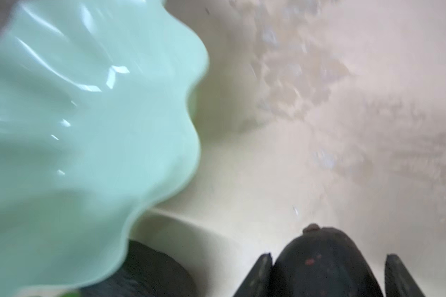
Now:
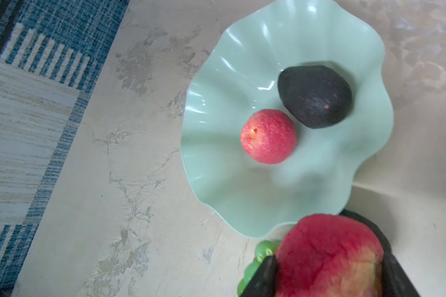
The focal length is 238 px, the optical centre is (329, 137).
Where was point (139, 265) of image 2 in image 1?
out of view
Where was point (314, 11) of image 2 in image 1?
[144, 1]
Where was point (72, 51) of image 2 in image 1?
out of view
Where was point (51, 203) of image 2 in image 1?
out of view
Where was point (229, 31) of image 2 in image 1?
[30, 11]
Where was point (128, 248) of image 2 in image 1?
out of view
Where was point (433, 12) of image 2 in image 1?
[301, 28]
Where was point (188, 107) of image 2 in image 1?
out of view
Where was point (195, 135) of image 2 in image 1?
out of view
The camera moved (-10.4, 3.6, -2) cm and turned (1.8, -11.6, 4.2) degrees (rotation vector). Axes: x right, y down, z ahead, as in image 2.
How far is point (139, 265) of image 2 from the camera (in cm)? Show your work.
Match in image 1: out of view, so can't triangulate
Estimated depth ≈ 31.6 cm
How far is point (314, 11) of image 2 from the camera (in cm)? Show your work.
Match in image 1: (144, 1)
Lens distortion: small, but non-square pixels can throw off triangulation
Estimated depth ≈ 25.0 cm
